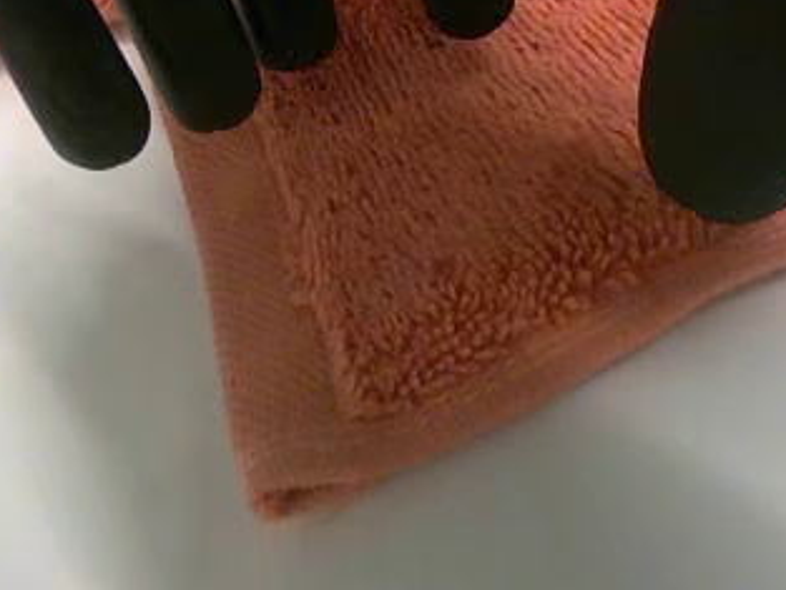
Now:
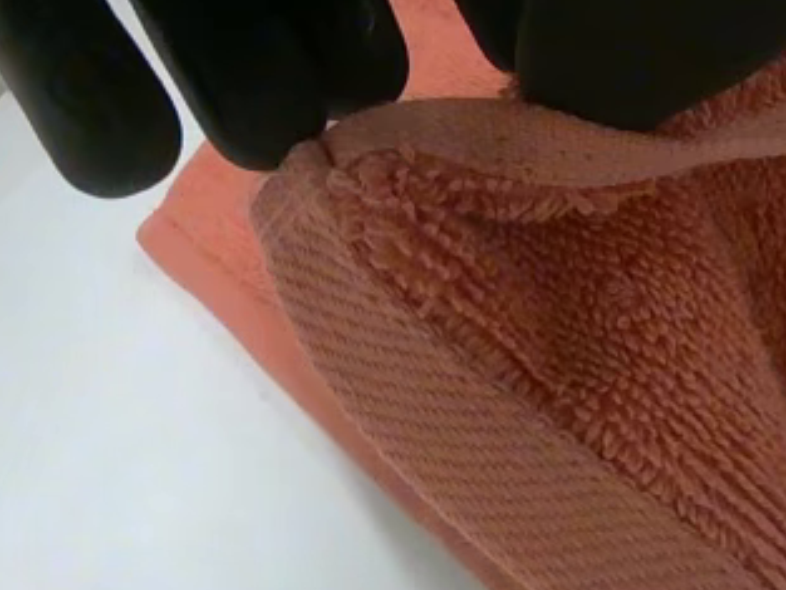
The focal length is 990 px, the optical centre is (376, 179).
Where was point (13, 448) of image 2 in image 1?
out of view
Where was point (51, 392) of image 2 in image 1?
out of view
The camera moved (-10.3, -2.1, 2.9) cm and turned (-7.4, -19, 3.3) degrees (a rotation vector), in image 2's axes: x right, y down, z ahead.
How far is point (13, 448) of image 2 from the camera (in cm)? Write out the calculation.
Same point in image 1: out of view, so can't triangulate
Estimated depth ≈ 34.1 cm
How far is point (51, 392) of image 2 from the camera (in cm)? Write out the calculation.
Same point in image 1: out of view, so can't triangulate
Estimated depth ≈ 34.8 cm
